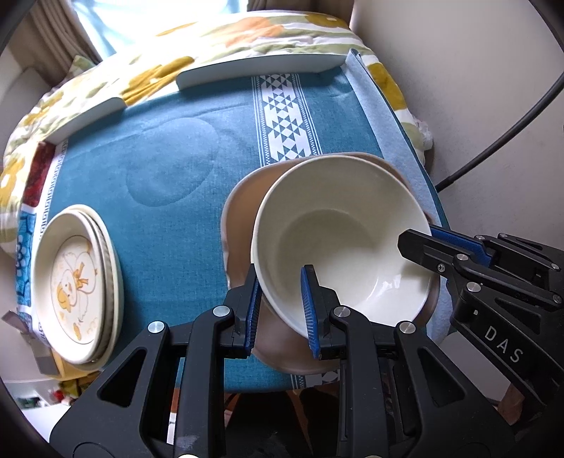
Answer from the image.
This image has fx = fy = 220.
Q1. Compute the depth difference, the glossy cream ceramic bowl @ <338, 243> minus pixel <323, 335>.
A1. 2.6 in

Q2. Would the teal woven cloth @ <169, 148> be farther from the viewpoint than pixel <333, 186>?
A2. yes

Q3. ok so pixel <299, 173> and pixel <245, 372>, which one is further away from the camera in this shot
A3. pixel <245, 372>

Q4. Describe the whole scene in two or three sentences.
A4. A black gripper reaches in from the bottom and right over a table covered with a blue cloth. A cream bowl sits in a larger beige dish near the gripper, and a stack of pale dishes, the top one with an orange drawing inside, is on the left. Behind the table is fabric with a yellow and green pattern, and a plain light wall is on the right.

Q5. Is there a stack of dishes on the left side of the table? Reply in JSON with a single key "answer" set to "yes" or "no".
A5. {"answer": "yes"}

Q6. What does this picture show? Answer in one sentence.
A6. A black gripper is positioned at a cream bowl resting in a beige dish on a blue tablecloth, with a stack of dishes off to the left.

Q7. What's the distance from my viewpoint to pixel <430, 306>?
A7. 4.3 in

